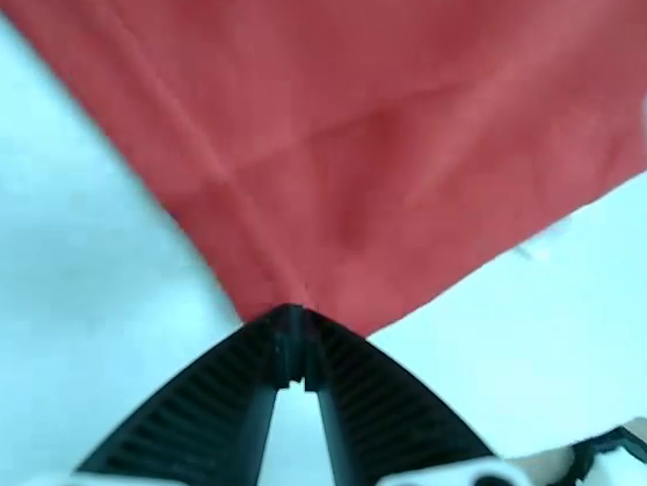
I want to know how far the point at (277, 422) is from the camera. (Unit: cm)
17.0 cm.

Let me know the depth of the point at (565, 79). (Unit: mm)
126 mm.

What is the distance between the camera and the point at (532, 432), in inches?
7.0 in.

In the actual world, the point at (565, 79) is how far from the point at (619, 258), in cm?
5.5 cm.

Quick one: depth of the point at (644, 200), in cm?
13.9 cm.

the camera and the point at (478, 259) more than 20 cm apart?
No.

